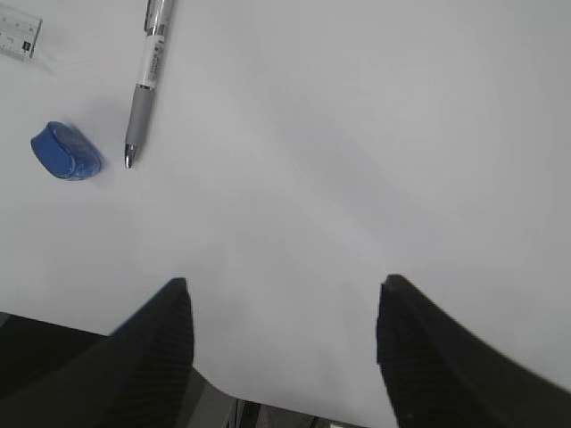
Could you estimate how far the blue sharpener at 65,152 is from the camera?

about 10.6 inches

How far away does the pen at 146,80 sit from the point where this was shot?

about 11.3 inches

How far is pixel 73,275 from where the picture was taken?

about 12.4 inches

